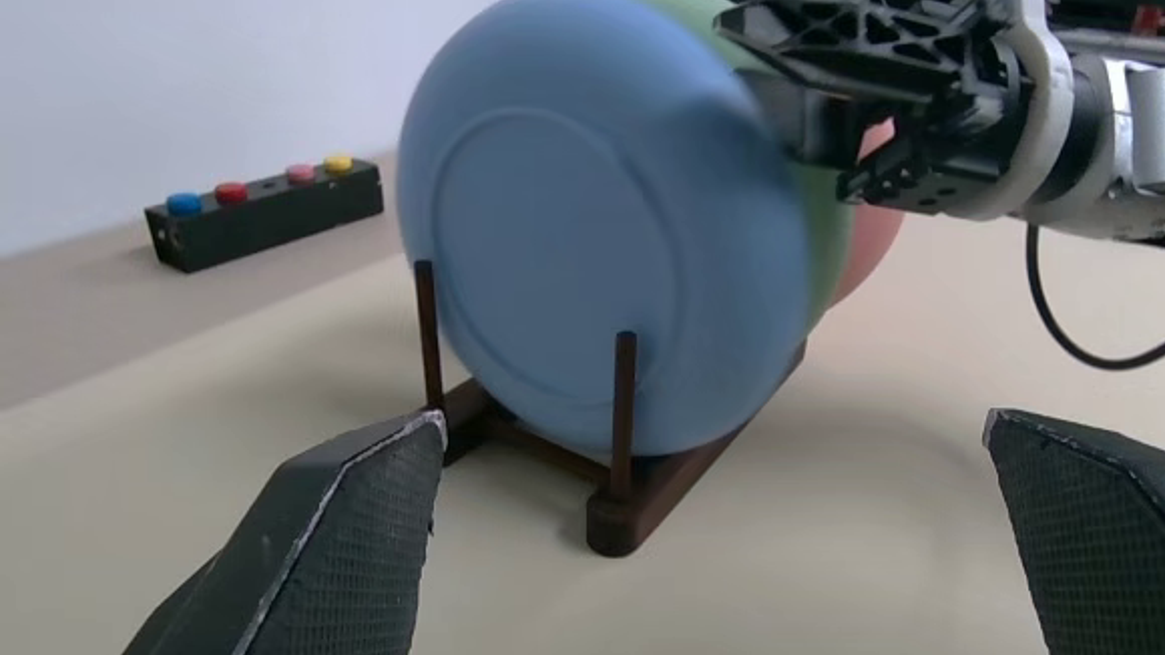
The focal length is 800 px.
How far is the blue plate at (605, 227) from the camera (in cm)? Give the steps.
Real span ~ 17.2 cm
Endpoints: (496, 7), (711, 439)
Span in pixels = sqrt((711 - 496)**2 + (439 - 7)**2) = 483 px
Depth = focal length * real span / span in pixels = 800 * 17.2 / 483 = 28.5 cm
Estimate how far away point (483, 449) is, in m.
0.36
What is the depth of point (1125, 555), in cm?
7.4
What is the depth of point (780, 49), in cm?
22.0
